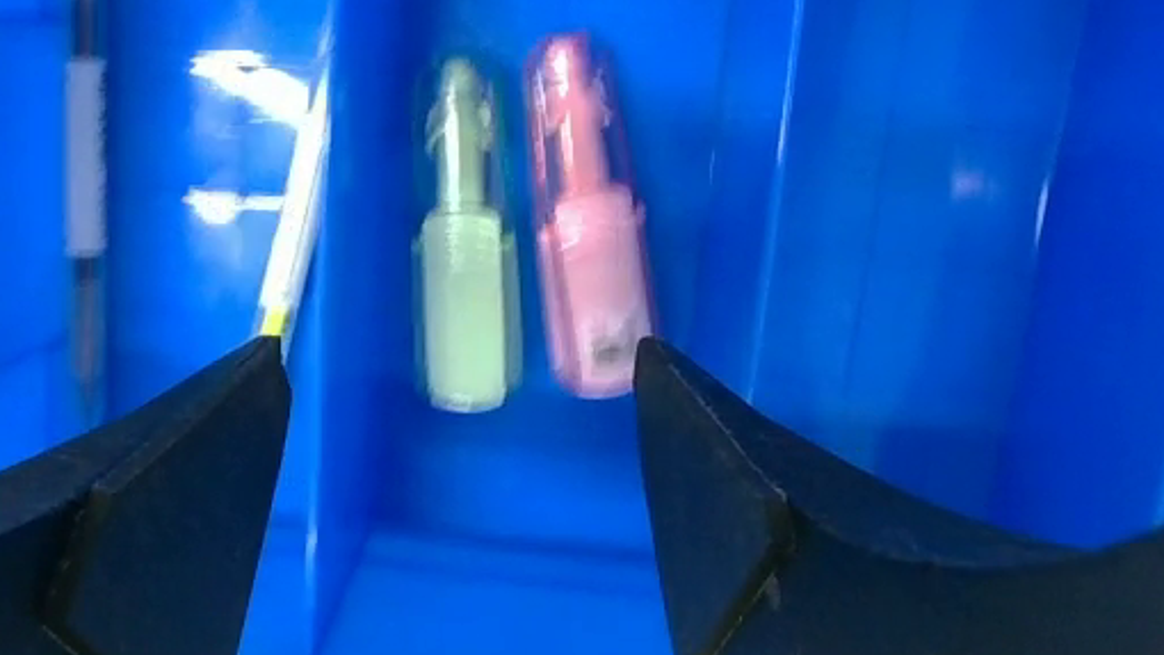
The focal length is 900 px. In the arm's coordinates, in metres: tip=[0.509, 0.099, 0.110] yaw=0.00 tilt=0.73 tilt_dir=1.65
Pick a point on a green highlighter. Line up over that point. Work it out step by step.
Green highlighter: pixel (469, 286)
Spot straight below the gripper: (488, 289)
Offset right in the image ≈ -0.005 m
Offset up in the image ≈ 0.001 m
Image right, in the arm's axes = (cos(yaw), sin(yaw)) = (cos(0.00), sin(0.00)) = (1.000, 0.000)
Image up, in the arm's axes = (-sin(yaw), cos(yaw)) = (0.000, 1.000)
Move = offset right * image right + offset up * image up = -0.005 * (1.000, 0.000) + 0.001 * (0.000, 1.000) = (-0.005, 0.001) m
Goal = tip + move = (0.509, 0.099) + (-0.005, 0.001) = (0.504, 0.100) m
Length of the move = sqrt((-0.005)^2 + 0.001^2) = 0.005 m
Lined up to begin with (within 0.02 m)? 0.005 < 0.02, so yes
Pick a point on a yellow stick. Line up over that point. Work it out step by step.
Yellow stick: pixel (297, 217)
Spot straight below the gripper: (488, 289)
Offset right in the image ≈ -0.050 m
Offset up in the image ≈ 0.015 m
Image right, in the arm's axes = (cos(yaw), sin(yaw)) = (cos(0.00), sin(0.00)) = (1.000, 0.000)
Image up, in the arm's axes = (-sin(yaw), cos(yaw)) = (0.000, 1.000)
Move = offset right * image right + offset up * image up = -0.050 * (1.000, 0.000) + 0.015 * (0.000, 1.000) = (-0.050, 0.015) m
Goal = tip + move = (0.509, 0.099) + (-0.050, 0.015) = (0.459, 0.114) m
Length of the move = sqrt((-0.050)^2 + 0.015^2) = 0.052 m
Lined up to begin with (within 0.02 m)? 0.052 >= 0.02, so no
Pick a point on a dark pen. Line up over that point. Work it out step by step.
Dark pen: pixel (85, 183)
Spot straight below the gripper: (488, 289)
Offset right in the image ≈ -0.103 m
Offset up in the image ≈ 0.024 m
Image right, in the arm's axes = (cos(yaw), sin(yaw)) = (cos(0.00), sin(0.00)) = (1.000, 0.000)
Image up, in the arm's axes = (-sin(yaw), cos(yaw)) = (0.000, 1.000)
Move = offset right * image right + offset up * image up = -0.103 * (1.000, 0.000) + 0.024 * (0.000, 1.000) = (-0.103, 0.024) m
Goal = tip + move = (0.509, 0.099) + (-0.103, 0.024) = (0.406, 0.123) m
Length of the move = sqrt((-0.103)^2 + 0.024^2) = 0.106 m
Lined up to begin with (within 0.02 m)? 0.106 >= 0.02, so no
